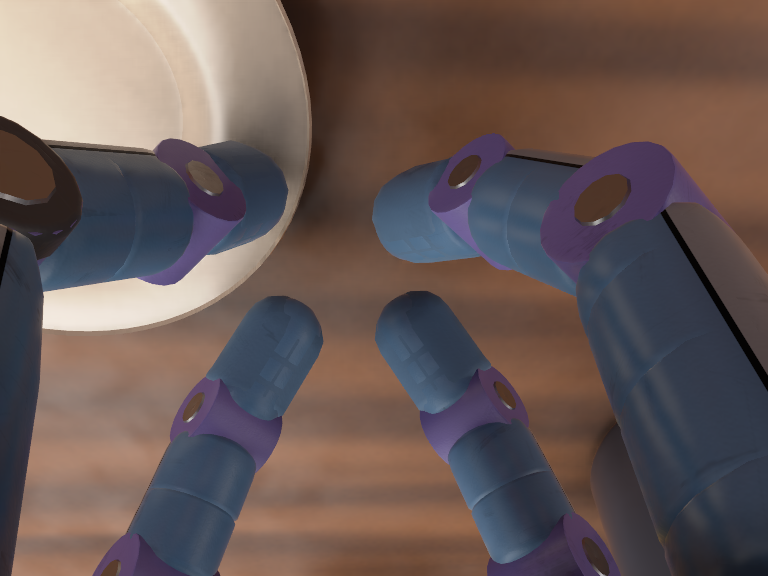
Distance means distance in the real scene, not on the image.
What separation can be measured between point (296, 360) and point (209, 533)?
4.4 centimetres

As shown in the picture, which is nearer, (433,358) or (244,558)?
(433,358)

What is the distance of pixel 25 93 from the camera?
0.157 metres

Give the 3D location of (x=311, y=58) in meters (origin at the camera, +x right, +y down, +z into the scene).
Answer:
(-0.017, -0.054, 0.161)

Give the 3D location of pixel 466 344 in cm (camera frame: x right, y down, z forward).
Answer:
(2.1, 1.4, 17.1)

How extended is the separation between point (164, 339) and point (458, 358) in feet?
0.310

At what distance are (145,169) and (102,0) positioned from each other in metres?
0.059

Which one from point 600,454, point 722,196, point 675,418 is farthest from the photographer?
point 600,454

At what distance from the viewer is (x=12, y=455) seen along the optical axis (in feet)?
0.215

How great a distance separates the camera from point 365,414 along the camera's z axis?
0.233m

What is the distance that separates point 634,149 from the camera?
0.098m

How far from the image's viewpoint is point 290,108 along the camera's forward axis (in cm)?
15.4

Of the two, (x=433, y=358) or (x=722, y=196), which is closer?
(x=433, y=358)

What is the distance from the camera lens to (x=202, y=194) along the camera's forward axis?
121 mm

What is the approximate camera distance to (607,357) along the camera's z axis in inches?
3.21

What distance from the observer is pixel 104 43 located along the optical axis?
0.498 ft

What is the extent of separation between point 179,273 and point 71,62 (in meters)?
0.062

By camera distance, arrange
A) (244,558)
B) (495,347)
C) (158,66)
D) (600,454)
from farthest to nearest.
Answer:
1. (244,558)
2. (600,454)
3. (495,347)
4. (158,66)

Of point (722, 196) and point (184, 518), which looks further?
point (722, 196)

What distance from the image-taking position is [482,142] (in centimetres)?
13.5

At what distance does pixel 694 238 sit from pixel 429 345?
0.093 meters

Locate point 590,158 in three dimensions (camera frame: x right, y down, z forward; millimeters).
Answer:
(33, -20, 109)

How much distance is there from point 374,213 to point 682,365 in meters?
0.096
